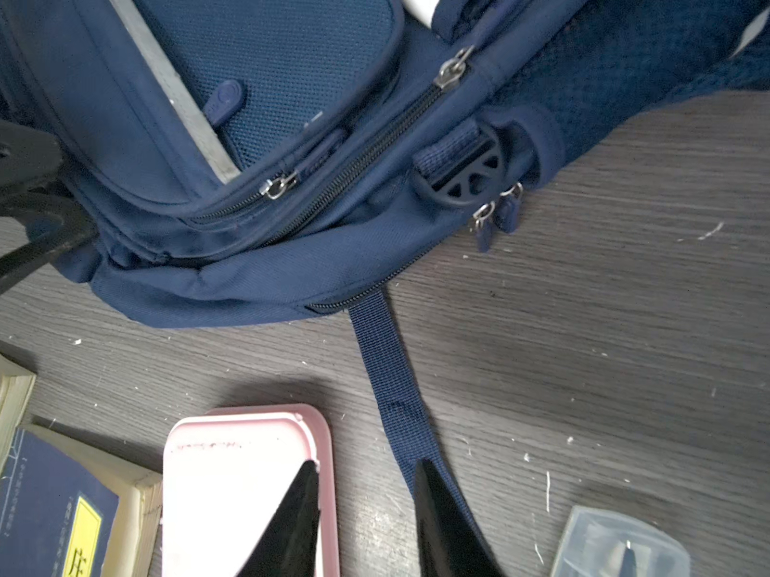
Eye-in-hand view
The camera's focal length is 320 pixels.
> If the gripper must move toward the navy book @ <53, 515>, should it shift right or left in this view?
Left
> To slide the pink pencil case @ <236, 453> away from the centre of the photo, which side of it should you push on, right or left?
Right
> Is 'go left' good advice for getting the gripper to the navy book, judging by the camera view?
Yes
